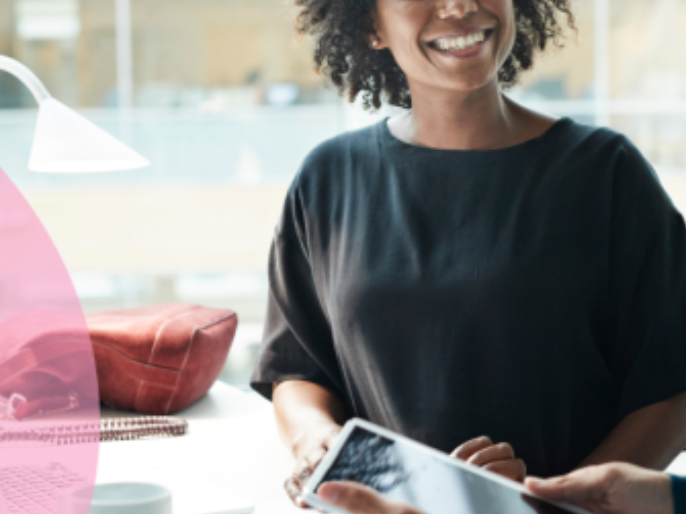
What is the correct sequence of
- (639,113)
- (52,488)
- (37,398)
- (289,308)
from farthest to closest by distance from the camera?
(639,113)
(37,398)
(289,308)
(52,488)

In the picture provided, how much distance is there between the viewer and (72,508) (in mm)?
1135

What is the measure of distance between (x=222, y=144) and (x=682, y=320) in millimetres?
5608

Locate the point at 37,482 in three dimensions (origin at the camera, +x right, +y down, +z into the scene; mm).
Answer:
(-394, 292, 1512)

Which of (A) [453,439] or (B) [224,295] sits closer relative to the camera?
(A) [453,439]

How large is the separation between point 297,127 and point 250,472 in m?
5.26

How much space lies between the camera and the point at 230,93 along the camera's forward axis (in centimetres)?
710

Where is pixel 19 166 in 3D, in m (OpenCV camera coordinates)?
(-1.91, -0.54, 6.87)

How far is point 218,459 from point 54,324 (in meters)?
0.68

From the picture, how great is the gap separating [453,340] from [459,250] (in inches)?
5.1

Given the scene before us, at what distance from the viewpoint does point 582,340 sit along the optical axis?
4.96ft

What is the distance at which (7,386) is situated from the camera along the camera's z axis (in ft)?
7.19

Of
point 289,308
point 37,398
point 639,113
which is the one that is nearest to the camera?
point 289,308

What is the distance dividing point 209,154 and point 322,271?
5.32 metres

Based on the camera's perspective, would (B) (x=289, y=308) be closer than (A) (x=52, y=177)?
Yes

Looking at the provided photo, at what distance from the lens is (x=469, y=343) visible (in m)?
1.54

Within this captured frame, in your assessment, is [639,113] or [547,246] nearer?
[547,246]

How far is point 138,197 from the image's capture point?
707 centimetres

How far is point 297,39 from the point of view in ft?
6.54

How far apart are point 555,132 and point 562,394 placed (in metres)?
0.39

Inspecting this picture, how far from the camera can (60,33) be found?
277 inches

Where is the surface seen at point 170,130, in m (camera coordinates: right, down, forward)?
(-1.03, -0.77, 6.90)

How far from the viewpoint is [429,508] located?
41.9 inches
